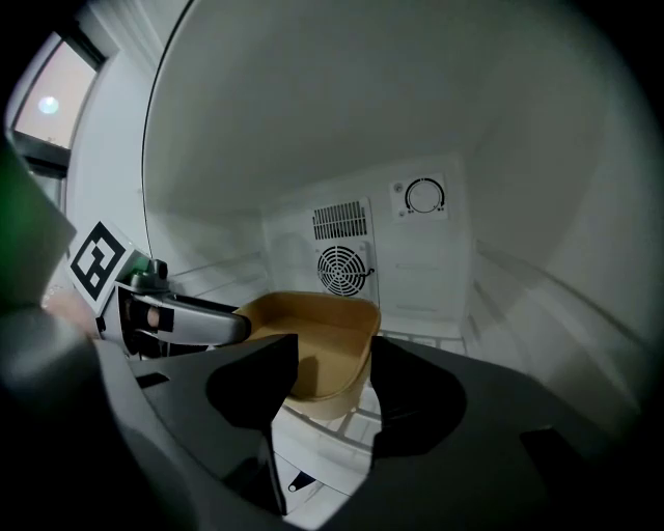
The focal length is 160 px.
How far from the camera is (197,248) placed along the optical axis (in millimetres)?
201

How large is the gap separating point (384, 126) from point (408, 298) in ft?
0.651

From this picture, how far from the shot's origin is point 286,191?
246 millimetres

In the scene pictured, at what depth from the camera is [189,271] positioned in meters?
0.191

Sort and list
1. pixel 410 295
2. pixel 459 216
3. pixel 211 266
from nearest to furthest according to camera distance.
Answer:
pixel 459 216
pixel 410 295
pixel 211 266

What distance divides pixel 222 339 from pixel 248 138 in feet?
0.524

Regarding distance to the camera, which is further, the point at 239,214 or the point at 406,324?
the point at 239,214

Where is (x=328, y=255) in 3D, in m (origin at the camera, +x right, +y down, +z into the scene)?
(-0.008, -0.007, 0.235)

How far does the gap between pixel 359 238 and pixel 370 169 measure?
92mm

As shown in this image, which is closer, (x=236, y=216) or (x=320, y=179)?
(x=320, y=179)

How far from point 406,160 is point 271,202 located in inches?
9.45

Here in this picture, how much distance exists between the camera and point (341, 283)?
9.22 inches

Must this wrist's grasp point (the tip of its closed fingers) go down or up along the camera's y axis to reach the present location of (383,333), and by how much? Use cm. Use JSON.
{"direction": "down", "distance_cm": 6.6}

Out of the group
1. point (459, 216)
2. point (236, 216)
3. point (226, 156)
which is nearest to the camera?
point (226, 156)

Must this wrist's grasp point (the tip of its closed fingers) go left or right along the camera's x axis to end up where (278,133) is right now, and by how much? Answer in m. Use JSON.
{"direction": "left", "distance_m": 0.034}

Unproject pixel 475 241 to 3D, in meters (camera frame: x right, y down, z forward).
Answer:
(0.147, -0.020, 0.129)

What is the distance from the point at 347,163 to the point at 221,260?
24.9 cm

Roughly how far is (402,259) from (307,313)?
134 millimetres

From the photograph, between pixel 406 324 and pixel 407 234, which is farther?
pixel 406 324

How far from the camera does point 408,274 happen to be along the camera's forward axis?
193 millimetres

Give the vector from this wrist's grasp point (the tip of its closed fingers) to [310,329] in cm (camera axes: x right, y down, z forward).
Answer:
(-1.6, 1.7, 4.2)

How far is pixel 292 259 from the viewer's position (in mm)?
292

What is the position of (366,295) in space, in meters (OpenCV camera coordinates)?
(0.050, 0.052, 0.227)

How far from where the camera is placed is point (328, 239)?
0.793 feet

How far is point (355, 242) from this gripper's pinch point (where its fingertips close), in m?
0.142

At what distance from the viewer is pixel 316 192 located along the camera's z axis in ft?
0.753

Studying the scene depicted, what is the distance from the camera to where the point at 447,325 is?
175 mm
